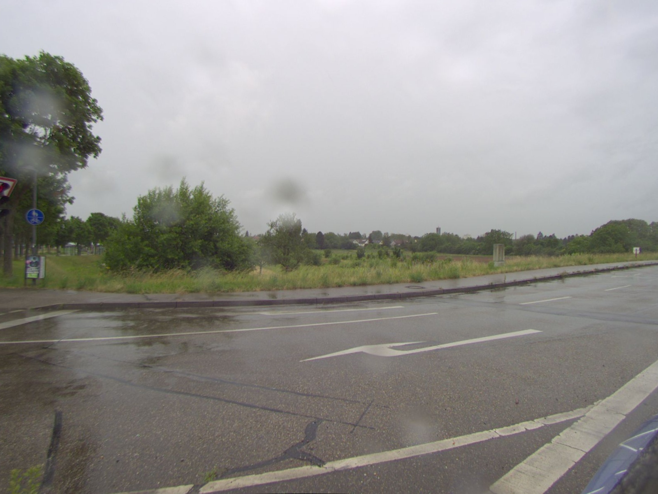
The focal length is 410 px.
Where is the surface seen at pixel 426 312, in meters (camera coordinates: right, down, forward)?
(2.33, 1.50, 9.96)

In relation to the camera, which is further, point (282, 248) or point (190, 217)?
point (282, 248)

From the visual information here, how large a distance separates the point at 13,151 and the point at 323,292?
1433cm

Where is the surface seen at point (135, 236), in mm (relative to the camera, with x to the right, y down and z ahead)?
(-11075, -590, 22708)

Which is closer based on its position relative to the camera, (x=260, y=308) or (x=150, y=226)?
(x=260, y=308)

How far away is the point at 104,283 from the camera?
14293 millimetres

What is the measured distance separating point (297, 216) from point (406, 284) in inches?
1317

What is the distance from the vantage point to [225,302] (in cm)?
1133

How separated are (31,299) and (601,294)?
1730 cm

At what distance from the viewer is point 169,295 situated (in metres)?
12.1

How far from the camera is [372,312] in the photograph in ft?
32.5

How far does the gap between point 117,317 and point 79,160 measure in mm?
13265

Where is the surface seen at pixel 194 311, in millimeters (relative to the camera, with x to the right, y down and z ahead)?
(-3437, 1569, 10213)

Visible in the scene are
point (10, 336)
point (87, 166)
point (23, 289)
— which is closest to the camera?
point (23, 289)

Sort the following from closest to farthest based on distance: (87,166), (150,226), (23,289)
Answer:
(23,289), (87,166), (150,226)

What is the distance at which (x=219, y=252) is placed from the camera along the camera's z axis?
2134 cm

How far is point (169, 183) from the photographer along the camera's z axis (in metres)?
23.4

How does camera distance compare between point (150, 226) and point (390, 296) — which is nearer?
point (390, 296)

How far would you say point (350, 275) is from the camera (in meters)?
16.9

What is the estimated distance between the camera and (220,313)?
31.9 ft

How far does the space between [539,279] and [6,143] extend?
75.8 feet

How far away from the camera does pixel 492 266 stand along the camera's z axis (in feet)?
71.6

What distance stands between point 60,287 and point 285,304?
9.48 metres
